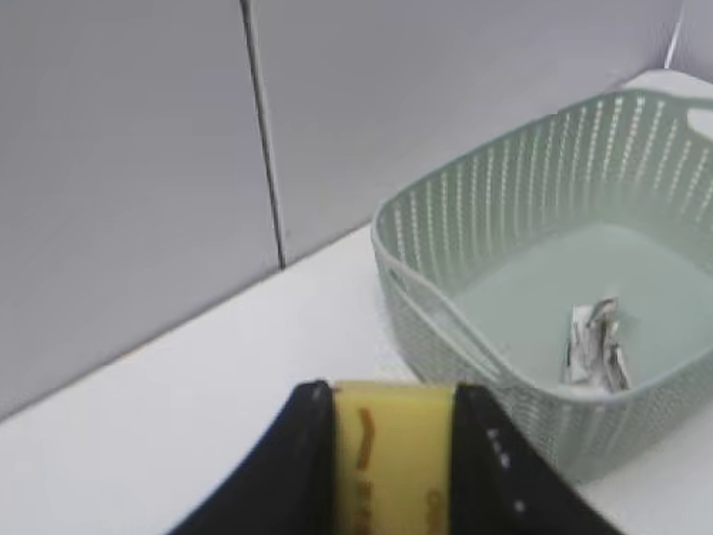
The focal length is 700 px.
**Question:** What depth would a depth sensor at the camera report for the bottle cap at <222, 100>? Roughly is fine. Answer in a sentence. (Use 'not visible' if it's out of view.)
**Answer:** not visible

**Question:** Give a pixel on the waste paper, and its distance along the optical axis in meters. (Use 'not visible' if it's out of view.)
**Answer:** <595, 345>, 0.35 m

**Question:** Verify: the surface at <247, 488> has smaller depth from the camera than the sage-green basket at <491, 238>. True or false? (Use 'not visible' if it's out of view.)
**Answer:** True.

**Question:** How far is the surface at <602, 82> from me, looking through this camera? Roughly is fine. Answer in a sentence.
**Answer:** The camera is 0.55 m from the surface at <602, 82>.

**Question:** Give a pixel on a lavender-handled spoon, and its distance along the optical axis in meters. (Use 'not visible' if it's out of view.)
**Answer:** not visible

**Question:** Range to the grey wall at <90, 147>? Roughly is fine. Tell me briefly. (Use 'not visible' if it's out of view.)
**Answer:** 0.30 m.

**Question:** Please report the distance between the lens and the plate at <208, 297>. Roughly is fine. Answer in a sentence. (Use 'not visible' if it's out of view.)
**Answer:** not visible

